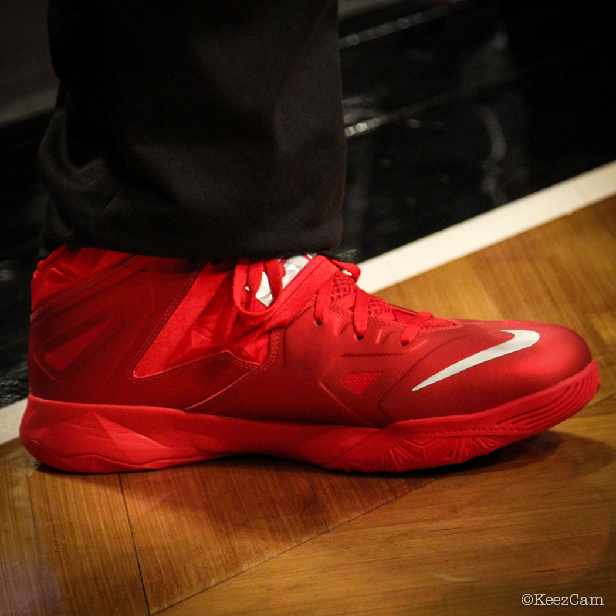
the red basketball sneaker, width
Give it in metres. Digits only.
0.107
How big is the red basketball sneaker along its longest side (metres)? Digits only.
0.312
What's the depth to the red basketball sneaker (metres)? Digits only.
0.517
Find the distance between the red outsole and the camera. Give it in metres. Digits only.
0.539
